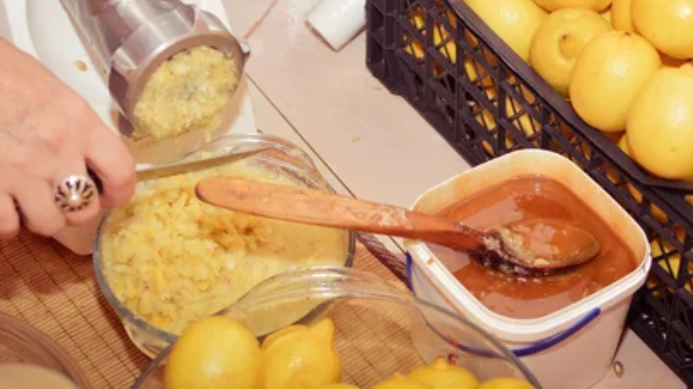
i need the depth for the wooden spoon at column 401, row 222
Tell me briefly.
About 40.3 inches from the camera.
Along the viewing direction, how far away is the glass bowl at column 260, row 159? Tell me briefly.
That's 44.6 inches.
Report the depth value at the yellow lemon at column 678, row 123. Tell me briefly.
About 40.2 inches.
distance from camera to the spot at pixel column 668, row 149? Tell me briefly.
Its depth is about 40.2 inches.
